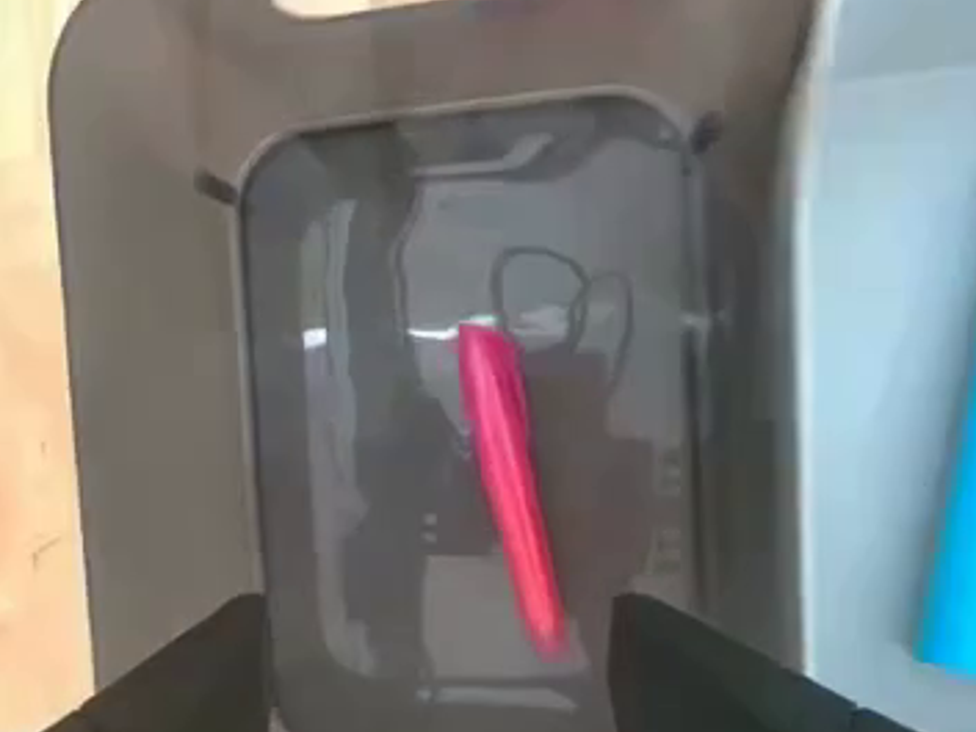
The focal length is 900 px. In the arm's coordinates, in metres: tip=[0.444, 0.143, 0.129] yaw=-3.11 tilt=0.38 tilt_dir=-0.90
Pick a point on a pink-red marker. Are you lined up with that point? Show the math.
Pink-red marker: pixel (507, 487)
Going straight down, the gripper lands at: (519, 525)
Error right in the image ≈ -0.004 m
Error up in the image ≈ 0.010 m
Image right, in the arm's axes = (cos(yaw), sin(yaw)) = (cos(-3.11), sin(-3.11)) = (-1.000, -0.032)
Image up, in the arm's axes = (-sin(yaw), cos(yaw)) = (0.032, -1.000)
Move = error right × image right + error up × image up = -0.004 × (-1.000, -0.032) + 0.010 × (0.032, -1.000) = (0.004, -0.010) m
Target = tip + move = (0.444, 0.143) + (0.004, -0.010) = (0.448, 0.133) m
Distance to move = √(0.004² + (-0.010)²) = 0.011 m
Lined up (within 0.02 m)? 0.011 < 0.02, so yes
